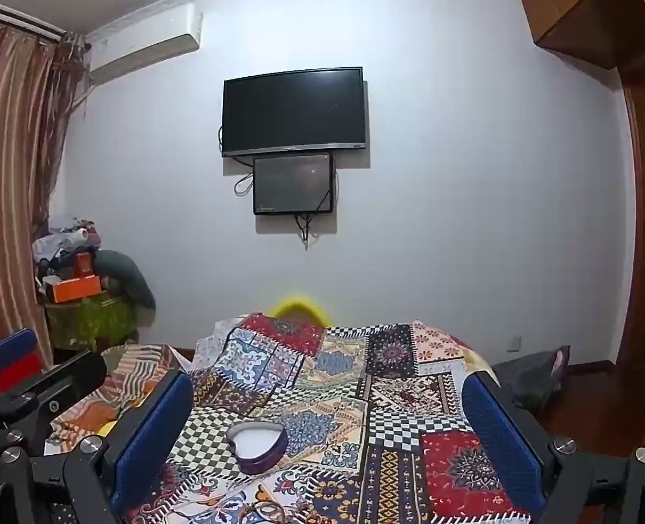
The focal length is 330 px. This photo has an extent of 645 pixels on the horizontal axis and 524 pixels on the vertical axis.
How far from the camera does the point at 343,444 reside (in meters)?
0.437

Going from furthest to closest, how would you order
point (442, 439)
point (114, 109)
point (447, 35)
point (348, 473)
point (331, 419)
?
point (114, 109) → point (447, 35) → point (331, 419) → point (442, 439) → point (348, 473)

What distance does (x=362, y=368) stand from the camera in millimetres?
866

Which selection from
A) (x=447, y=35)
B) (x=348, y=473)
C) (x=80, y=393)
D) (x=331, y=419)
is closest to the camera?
(x=80, y=393)

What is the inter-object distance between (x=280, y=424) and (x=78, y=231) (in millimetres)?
1757

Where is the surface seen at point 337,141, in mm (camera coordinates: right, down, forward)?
(72, -579, 1508)

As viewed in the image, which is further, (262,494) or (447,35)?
(447,35)

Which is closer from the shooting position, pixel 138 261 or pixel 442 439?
pixel 442 439

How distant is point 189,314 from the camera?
1788mm

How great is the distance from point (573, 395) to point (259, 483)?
1.890 metres

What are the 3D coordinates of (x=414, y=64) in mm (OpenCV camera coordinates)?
(481, -1047, 1465)

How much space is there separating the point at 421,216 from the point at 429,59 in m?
0.873

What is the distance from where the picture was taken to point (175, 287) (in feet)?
5.820

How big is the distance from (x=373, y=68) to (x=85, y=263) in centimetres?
179.5

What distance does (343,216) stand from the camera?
162.2cm

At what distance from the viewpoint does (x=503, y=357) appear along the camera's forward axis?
5.336 ft

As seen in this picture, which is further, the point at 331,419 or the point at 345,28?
the point at 345,28

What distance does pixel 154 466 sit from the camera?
77mm

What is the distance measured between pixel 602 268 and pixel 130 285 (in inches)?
110.00

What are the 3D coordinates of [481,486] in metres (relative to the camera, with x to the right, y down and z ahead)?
(0.213, 0.294, 0.324)

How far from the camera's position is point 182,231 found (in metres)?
1.726

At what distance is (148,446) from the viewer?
7.7cm

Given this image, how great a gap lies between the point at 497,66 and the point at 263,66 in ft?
4.231
